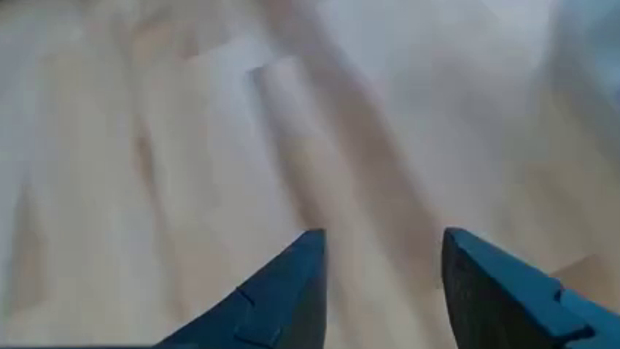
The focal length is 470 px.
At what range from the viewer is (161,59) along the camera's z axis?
0.43 m

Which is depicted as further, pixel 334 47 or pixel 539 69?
pixel 334 47

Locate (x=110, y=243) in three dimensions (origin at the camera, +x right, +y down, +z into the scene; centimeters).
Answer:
(-14.3, 4.9, 35.4)

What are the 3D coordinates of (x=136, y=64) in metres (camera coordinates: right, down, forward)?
(-0.155, -0.098, 0.435)

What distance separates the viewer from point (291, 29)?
42.1 centimetres

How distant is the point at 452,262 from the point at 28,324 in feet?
1.10

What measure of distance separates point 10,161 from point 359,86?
0.966ft

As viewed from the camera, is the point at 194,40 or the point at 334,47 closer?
the point at 334,47

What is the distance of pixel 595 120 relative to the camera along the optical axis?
30.4 centimetres

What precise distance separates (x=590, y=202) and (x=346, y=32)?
235 mm

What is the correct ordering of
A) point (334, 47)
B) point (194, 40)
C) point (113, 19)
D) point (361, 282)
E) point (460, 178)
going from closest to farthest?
1. point (361, 282)
2. point (460, 178)
3. point (334, 47)
4. point (194, 40)
5. point (113, 19)

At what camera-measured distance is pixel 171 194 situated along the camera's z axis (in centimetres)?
36.3

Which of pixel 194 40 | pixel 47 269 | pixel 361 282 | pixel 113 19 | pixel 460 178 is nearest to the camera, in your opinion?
pixel 361 282

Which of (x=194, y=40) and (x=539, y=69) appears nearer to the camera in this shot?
(x=539, y=69)

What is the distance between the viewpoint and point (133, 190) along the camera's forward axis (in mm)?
372

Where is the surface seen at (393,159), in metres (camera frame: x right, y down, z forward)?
(0.061, -0.011, 0.342)

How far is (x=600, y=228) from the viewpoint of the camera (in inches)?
11.40

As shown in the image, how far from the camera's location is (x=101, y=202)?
0.37m

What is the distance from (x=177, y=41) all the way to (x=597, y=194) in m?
0.37

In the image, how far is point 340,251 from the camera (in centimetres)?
31.7

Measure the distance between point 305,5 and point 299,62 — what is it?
0.222 feet

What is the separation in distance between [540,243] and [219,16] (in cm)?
33.7

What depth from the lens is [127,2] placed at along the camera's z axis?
479 mm
